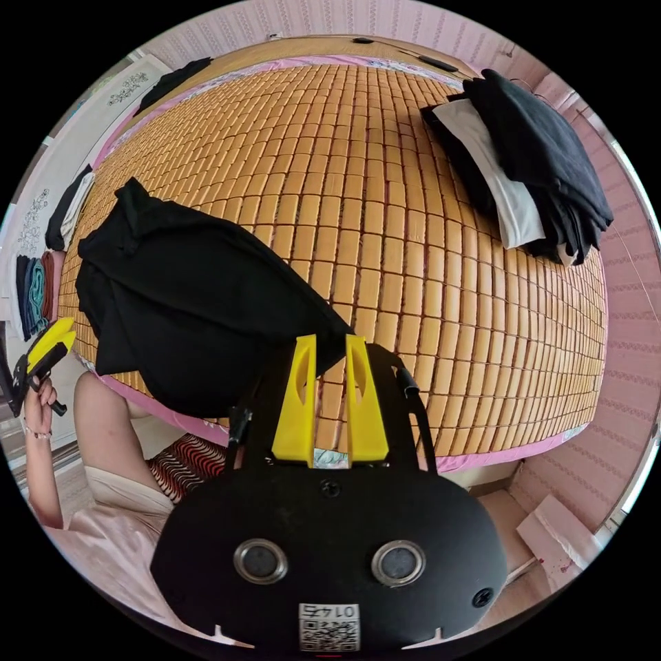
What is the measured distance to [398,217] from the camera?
0.565ft

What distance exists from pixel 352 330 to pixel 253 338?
0.094m

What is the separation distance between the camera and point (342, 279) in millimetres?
178

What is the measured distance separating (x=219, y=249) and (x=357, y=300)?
0.155 meters

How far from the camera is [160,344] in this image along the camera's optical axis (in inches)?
7.03

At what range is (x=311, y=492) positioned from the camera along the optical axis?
43 mm

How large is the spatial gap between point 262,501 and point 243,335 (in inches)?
6.31

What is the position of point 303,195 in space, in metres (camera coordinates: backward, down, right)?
(-0.175, -0.152, -0.031)

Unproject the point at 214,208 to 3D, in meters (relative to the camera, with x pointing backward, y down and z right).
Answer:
(-0.182, -0.158, -0.145)

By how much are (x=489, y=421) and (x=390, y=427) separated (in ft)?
0.717

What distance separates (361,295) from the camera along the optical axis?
7.00 inches

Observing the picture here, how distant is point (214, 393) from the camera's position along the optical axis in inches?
7.20

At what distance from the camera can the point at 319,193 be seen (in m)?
0.175

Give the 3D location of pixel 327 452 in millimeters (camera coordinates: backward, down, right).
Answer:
(-191, 126, -5)

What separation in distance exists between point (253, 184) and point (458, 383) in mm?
327

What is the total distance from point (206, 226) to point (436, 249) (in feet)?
0.830

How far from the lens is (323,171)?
0.176m

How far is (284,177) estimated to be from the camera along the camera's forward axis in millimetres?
177
